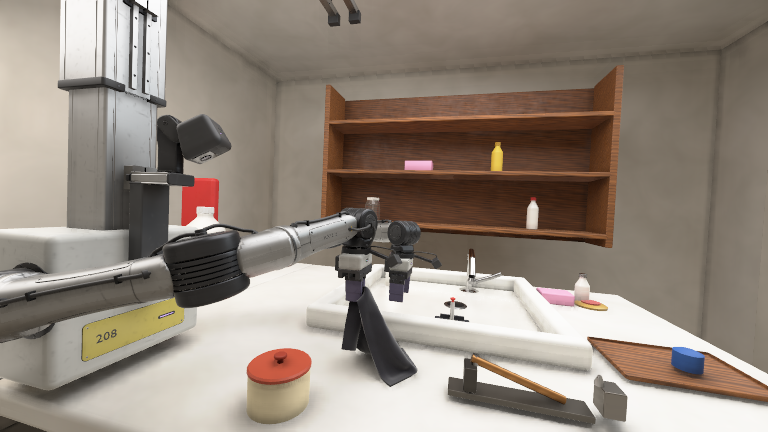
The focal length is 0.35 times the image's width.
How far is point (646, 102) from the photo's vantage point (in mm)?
2422

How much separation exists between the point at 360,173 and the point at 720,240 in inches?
109.73

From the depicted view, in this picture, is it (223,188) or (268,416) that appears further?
(223,188)

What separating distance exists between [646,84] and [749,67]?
1.784 ft

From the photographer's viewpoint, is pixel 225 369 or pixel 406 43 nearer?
pixel 225 369

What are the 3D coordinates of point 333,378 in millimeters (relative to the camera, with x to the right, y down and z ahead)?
(-111, 357, 640)

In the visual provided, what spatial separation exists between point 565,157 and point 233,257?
233.3 centimetres

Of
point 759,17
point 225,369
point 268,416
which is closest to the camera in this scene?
point 268,416

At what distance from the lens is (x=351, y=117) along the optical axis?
2515 millimetres

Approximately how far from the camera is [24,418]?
1.748ft

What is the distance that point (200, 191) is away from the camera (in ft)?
5.131

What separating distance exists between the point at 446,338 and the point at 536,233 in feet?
4.474

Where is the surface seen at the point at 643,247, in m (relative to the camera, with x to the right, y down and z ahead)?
(2.176, 0.264, 2.441)

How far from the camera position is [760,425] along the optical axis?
0.550 m

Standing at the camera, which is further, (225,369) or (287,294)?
(287,294)

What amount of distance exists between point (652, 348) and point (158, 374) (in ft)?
4.202

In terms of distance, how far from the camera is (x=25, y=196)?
56.06 inches

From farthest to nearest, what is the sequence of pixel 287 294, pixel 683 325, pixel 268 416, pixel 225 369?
pixel 683 325
pixel 287 294
pixel 225 369
pixel 268 416

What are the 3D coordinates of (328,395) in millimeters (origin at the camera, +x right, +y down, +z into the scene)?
(-111, 359, 581)

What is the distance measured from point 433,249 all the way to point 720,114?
8.175ft

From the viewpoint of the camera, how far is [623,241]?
8.123 ft

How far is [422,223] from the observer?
2167 mm

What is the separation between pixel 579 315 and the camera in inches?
44.18
